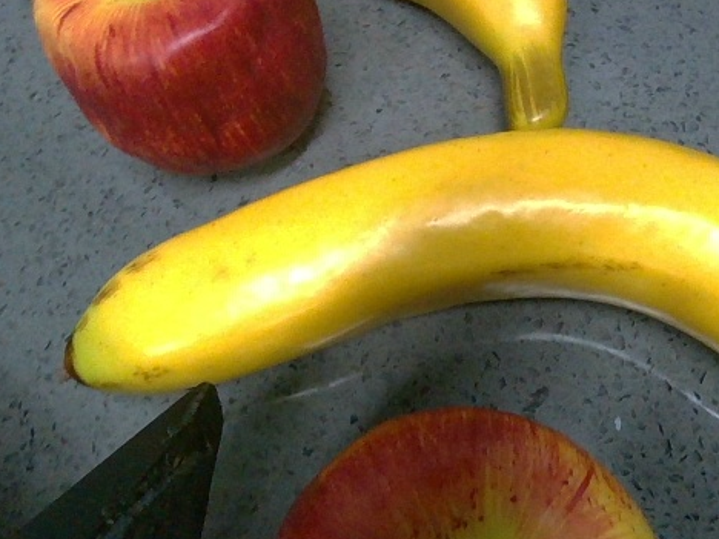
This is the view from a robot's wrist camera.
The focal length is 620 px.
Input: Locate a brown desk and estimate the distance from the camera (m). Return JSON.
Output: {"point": null, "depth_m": null}
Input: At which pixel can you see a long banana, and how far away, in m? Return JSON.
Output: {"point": [489, 248], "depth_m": 0.13}
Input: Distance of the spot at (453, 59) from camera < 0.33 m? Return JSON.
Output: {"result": true}
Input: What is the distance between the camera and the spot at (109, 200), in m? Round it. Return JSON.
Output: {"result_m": 0.19}
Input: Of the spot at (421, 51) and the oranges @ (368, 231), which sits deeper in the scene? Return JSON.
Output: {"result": null}
